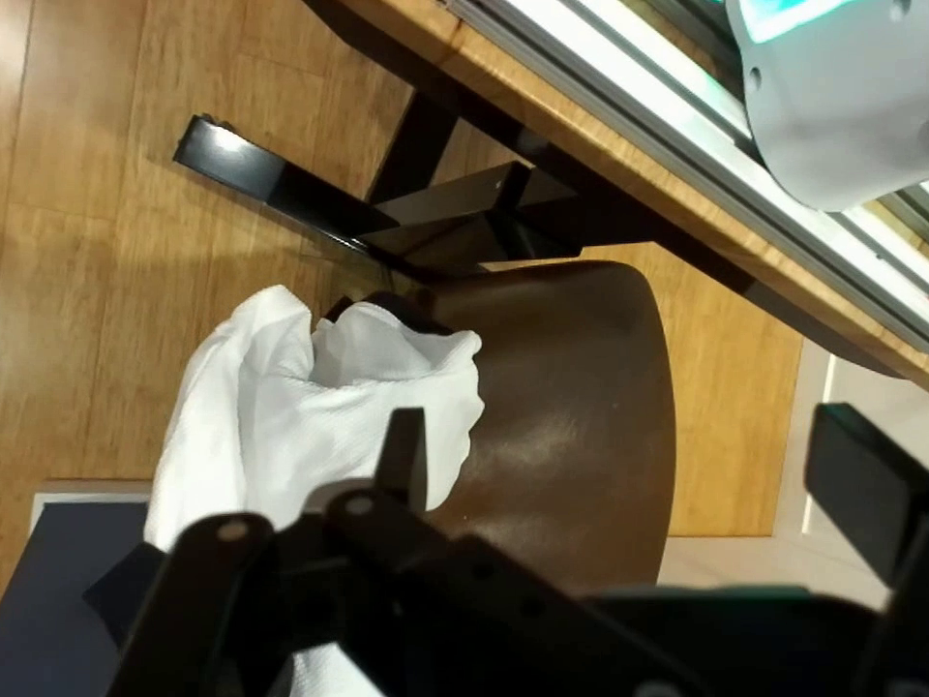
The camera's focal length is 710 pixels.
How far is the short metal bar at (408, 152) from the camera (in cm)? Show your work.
True size ≈ 8.2 cm
Opposite edges: (390, 144), (437, 165)
Size in pixels = √((437 - 390)² + (165 - 144)²) = 51 px
Depth = focal length × true size / size in pixels = 710 × 8.2 / 51 = 114.2 cm
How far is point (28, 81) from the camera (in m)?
1.016
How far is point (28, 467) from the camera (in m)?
1.041
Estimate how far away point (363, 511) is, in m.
0.112
